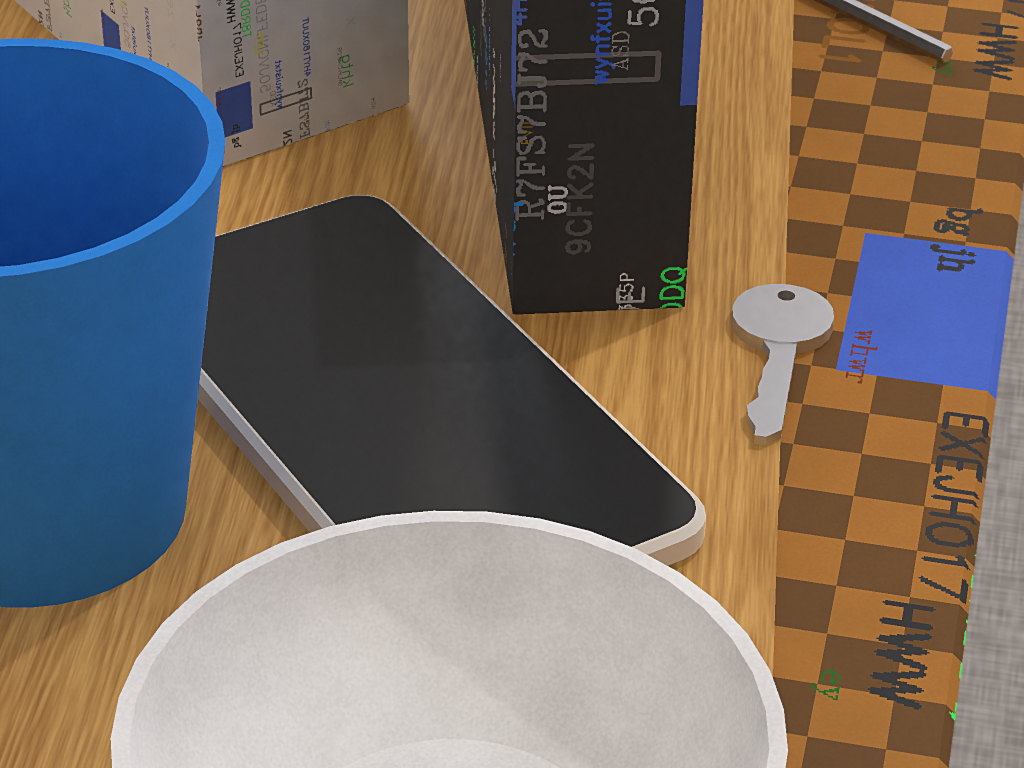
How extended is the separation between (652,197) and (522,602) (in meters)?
0.13

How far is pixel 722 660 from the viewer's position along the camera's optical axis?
44.6cm

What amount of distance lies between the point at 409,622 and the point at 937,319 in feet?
0.56

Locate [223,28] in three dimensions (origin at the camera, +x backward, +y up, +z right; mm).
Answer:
(-609, 83, -67)

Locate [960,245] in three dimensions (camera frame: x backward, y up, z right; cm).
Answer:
(-60.8, 3.2, 10.5)

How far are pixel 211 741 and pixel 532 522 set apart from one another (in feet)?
0.23

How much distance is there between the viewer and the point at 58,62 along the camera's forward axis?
0.51 metres

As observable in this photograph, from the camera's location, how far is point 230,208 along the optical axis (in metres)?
0.62

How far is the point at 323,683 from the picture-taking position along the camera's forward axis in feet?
1.53

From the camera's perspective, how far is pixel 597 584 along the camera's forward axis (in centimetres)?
46.5

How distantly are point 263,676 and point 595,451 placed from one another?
10.0 centimetres

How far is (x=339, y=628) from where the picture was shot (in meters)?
0.47

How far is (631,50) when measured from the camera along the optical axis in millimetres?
544

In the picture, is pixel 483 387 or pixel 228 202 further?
pixel 228 202

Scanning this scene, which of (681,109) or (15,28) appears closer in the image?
(681,109)

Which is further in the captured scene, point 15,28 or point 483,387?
point 15,28

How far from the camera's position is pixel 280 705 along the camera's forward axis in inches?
18.13
